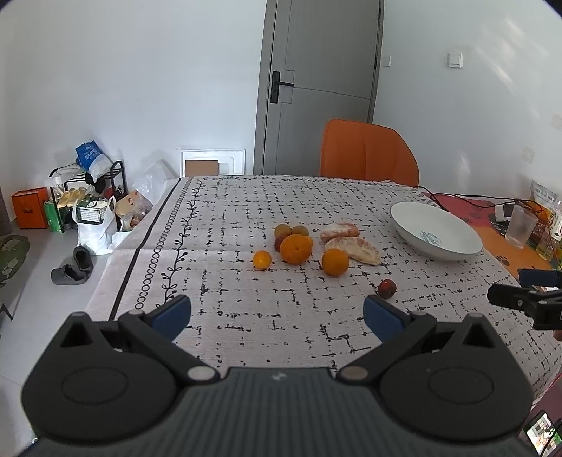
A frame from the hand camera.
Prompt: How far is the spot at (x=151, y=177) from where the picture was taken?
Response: I'd estimate 158.9 cm.

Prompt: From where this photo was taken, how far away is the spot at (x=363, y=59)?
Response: Its depth is about 156.8 cm.

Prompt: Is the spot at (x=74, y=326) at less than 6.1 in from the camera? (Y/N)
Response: Y

